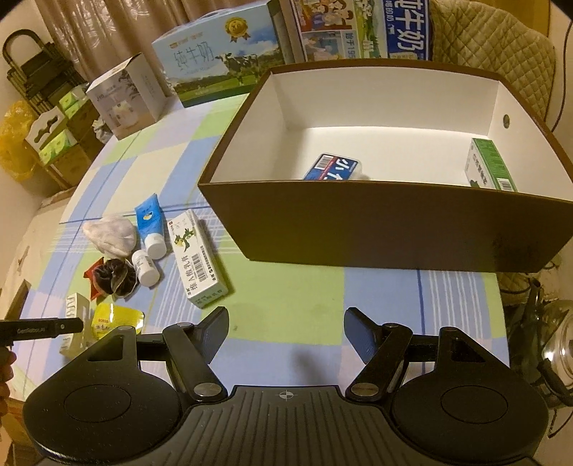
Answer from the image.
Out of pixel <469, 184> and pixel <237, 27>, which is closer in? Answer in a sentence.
Pixel <469, 184> is in front.

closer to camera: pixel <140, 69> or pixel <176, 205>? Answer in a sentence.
Pretty sure it's pixel <176, 205>.

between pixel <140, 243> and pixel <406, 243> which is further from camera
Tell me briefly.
Farther: pixel <140, 243>

